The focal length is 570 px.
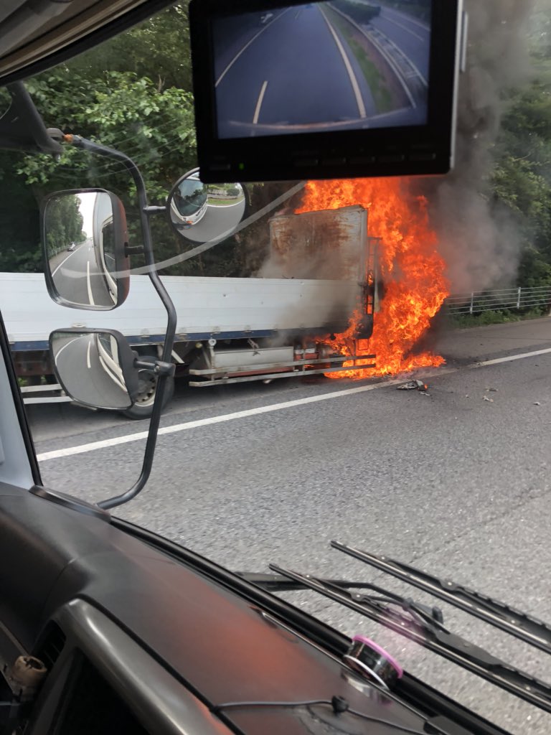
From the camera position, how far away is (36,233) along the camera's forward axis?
246 cm

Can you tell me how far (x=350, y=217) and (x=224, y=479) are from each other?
5924 mm

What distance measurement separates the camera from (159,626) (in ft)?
3.74

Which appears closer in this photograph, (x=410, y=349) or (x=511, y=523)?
(x=511, y=523)

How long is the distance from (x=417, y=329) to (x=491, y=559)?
27.5 ft

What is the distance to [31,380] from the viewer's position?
179 inches

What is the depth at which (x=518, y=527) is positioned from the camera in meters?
3.62

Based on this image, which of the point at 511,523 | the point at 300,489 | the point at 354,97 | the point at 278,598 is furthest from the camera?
the point at 300,489

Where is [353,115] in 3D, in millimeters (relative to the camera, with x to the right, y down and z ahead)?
(148, -477, 1086)

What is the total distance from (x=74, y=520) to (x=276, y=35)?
1.37 metres

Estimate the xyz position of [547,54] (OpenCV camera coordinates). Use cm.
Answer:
(115, -133, 243)

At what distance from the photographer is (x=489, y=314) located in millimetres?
16859

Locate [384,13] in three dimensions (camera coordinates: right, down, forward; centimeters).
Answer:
(20, -64, 103)

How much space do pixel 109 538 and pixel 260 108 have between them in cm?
116

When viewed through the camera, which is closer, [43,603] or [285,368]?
[43,603]

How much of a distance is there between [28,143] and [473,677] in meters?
2.42

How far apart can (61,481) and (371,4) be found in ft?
13.3

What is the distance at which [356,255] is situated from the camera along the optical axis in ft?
30.9

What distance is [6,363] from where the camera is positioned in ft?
7.19

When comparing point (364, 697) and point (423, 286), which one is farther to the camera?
point (423, 286)

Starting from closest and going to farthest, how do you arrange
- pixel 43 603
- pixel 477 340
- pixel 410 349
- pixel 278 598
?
pixel 43 603 < pixel 278 598 < pixel 410 349 < pixel 477 340

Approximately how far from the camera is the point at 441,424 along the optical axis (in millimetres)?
6375

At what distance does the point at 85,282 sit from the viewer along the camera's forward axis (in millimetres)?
2002
